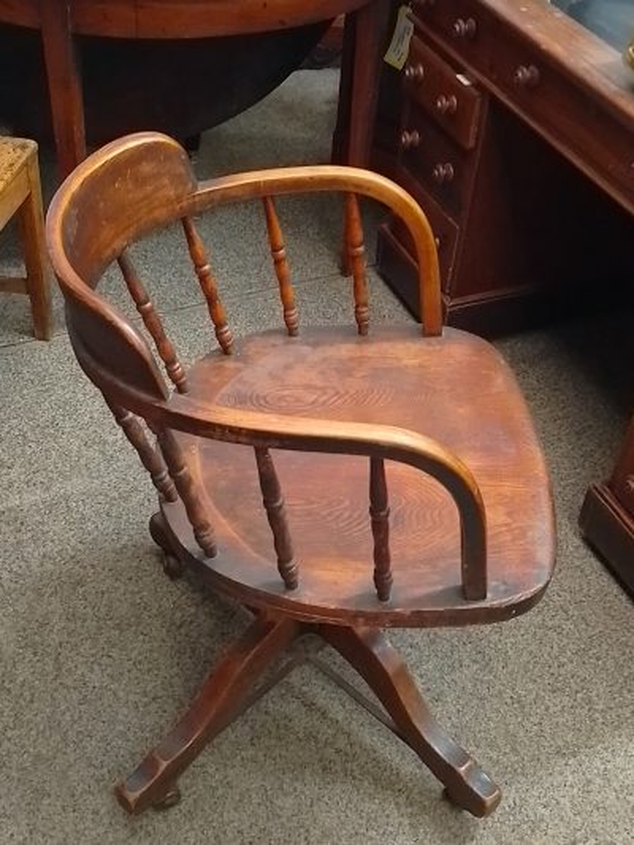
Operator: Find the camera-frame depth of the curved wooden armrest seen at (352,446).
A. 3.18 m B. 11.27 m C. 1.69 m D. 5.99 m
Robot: C. 1.69 m
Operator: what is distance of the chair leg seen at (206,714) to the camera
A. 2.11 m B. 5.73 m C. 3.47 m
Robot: A. 2.11 m
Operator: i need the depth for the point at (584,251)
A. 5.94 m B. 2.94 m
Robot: B. 2.94 m
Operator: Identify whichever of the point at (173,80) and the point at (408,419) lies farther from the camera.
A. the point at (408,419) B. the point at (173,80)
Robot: B. the point at (173,80)
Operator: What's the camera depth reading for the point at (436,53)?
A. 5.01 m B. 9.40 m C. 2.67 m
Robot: C. 2.67 m
